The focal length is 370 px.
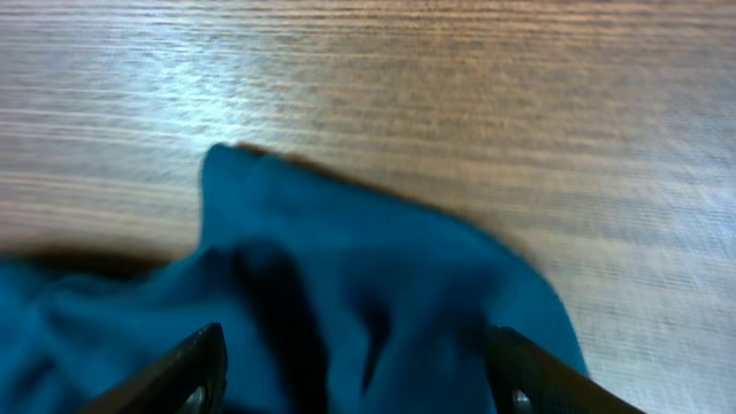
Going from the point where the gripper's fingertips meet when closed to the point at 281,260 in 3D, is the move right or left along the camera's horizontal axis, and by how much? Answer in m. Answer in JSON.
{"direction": "left", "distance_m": 0.029}

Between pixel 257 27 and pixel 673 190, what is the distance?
135 mm

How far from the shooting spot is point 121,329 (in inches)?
5.44

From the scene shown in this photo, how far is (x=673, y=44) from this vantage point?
0.098 m

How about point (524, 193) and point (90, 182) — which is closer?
point (524, 193)

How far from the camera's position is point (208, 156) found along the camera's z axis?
0.430 feet

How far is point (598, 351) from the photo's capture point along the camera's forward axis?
0.402 ft

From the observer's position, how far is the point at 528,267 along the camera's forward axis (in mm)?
118

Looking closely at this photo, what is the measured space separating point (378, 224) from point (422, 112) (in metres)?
0.038

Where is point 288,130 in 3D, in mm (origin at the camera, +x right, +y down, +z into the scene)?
(-25, -25, 125)

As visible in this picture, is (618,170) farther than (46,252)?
No

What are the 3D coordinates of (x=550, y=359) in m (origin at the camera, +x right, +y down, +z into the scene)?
(0.037, 0.030, 0.073)

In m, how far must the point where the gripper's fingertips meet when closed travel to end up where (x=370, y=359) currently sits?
0.034

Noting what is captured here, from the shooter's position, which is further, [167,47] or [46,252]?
[46,252]

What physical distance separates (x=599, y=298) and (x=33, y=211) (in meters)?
0.218

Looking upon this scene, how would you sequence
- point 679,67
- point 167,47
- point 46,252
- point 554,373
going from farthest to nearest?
point 46,252, point 167,47, point 679,67, point 554,373

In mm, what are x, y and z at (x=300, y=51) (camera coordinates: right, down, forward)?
(-20, -49, 118)

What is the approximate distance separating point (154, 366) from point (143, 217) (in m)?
0.093

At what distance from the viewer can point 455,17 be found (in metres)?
0.107

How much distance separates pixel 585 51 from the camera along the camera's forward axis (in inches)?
4.04

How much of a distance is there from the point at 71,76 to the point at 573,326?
19.7cm

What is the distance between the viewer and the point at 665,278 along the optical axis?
4.45 inches

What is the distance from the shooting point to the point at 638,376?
0.122 meters

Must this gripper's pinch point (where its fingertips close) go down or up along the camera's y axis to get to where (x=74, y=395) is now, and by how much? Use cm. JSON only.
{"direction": "down", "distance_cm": 4.2}

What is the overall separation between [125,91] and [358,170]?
3.52 inches

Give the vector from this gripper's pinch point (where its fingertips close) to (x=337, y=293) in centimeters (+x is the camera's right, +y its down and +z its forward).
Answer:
(-0.9, -0.5, 3.3)

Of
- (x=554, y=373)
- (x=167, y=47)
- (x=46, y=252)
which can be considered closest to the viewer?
(x=554, y=373)
